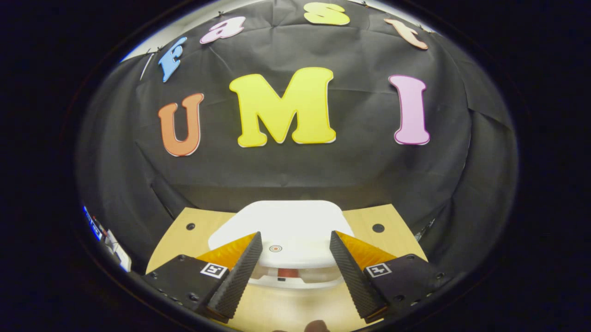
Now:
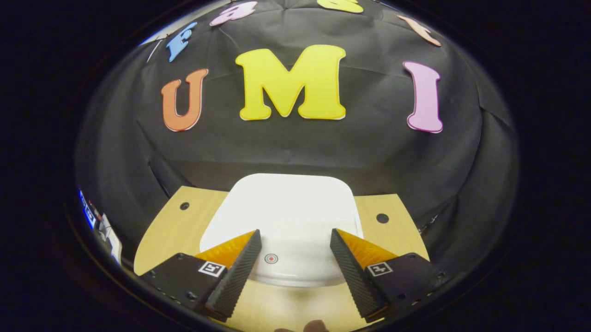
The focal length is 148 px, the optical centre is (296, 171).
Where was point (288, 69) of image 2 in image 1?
[280, 95]
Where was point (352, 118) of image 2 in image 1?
[342, 139]
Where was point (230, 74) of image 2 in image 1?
[225, 99]
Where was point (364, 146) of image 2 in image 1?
[355, 165]
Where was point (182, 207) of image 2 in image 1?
[188, 228]
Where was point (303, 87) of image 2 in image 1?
[295, 114]
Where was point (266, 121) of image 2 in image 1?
[263, 148]
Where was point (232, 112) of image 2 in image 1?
[231, 139]
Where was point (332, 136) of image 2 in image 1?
[324, 158]
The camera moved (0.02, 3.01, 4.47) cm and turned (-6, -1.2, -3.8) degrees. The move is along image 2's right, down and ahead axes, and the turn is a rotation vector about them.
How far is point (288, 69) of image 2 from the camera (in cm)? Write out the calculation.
Match in image 1: (280, 95)
Lens distortion: too large to triangulate
Depth by eye ≈ 33.9 cm
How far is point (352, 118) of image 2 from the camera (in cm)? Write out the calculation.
Match in image 1: (342, 139)
Lens distortion: too large to triangulate
Depth by eye ≈ 39.9 cm
